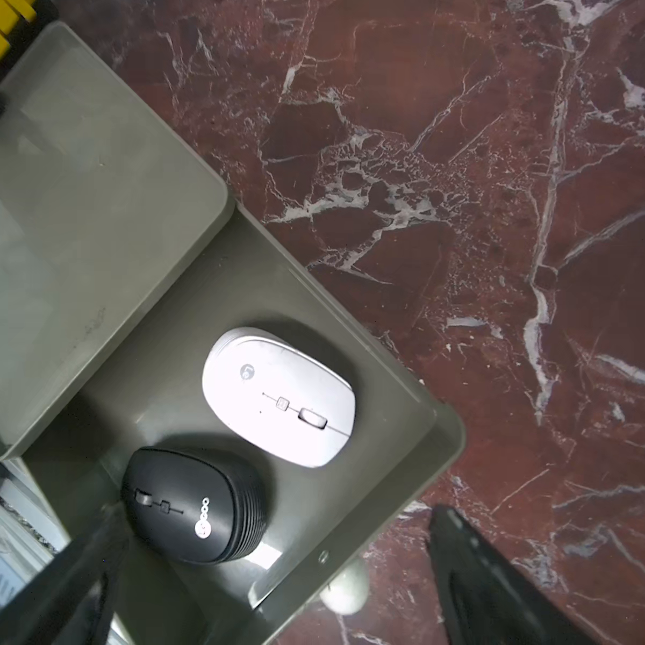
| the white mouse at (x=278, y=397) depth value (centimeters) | 20.9 |
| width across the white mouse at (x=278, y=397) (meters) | 0.057 |
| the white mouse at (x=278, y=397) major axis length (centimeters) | 9.5 |
